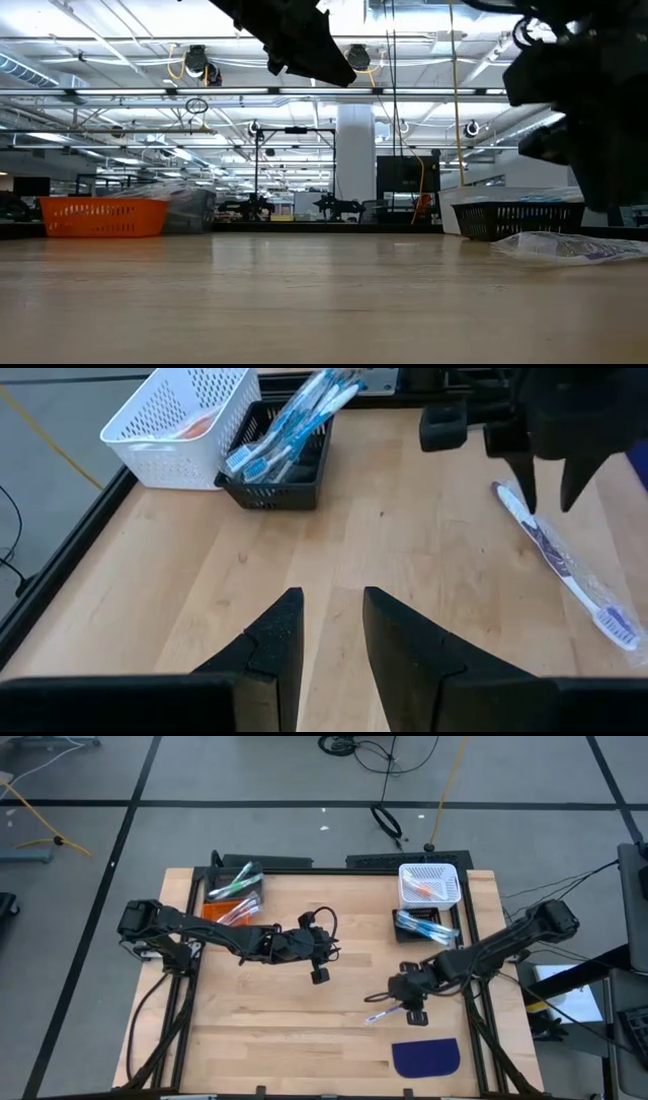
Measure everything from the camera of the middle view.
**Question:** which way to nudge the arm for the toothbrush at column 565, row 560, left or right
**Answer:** The answer is right.

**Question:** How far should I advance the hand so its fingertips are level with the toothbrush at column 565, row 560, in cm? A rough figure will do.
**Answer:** Estimated 18 cm.

